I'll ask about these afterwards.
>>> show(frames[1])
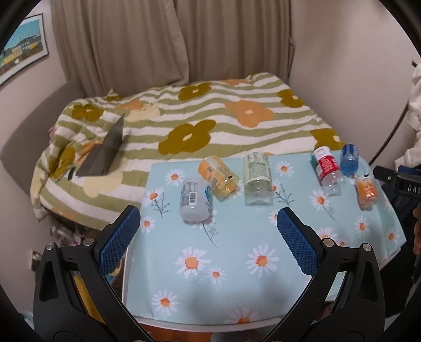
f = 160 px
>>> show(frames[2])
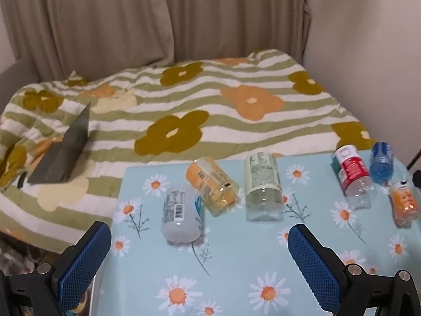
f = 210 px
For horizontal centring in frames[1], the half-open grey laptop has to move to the right.
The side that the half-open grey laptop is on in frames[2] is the left.
